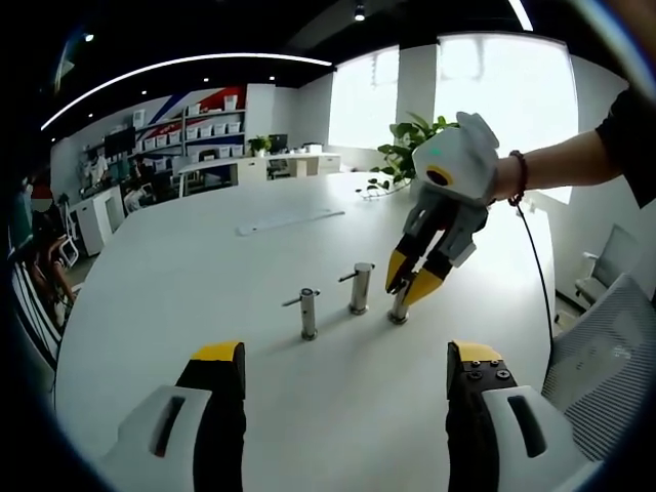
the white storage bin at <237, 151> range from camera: 168 in
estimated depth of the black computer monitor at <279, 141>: 134 in
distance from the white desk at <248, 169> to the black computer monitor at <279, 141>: 49 in
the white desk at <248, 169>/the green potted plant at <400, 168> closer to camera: the green potted plant
